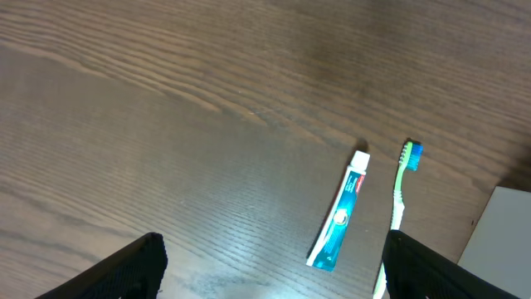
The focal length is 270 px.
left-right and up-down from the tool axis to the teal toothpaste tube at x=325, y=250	2.6 in to the right; 6.5 in down
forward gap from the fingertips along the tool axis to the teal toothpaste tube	6.1 in
